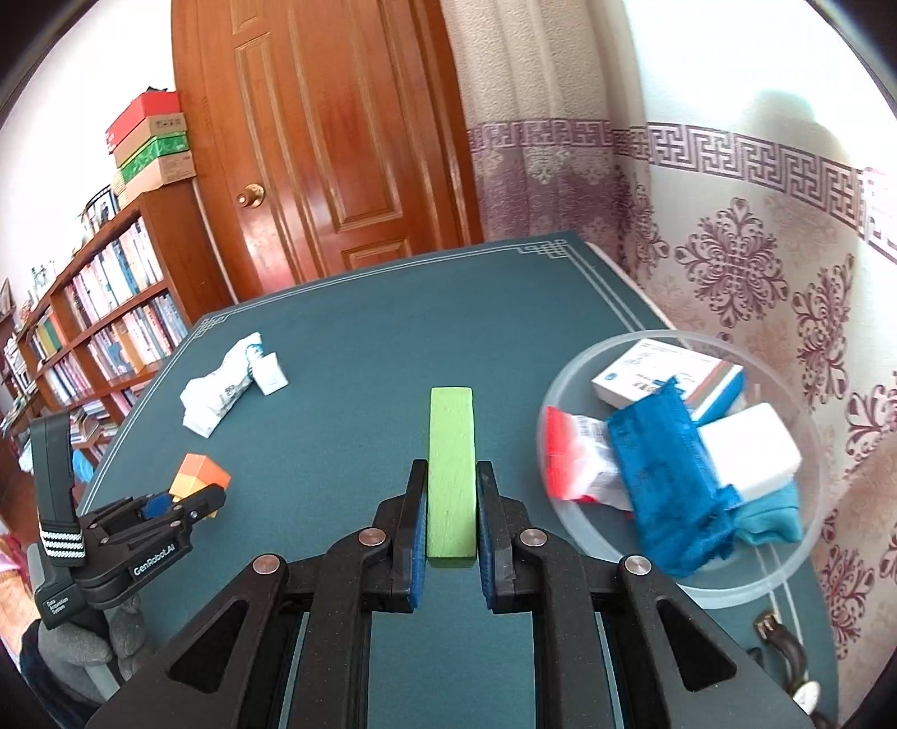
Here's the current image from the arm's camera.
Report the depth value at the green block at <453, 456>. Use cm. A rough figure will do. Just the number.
11
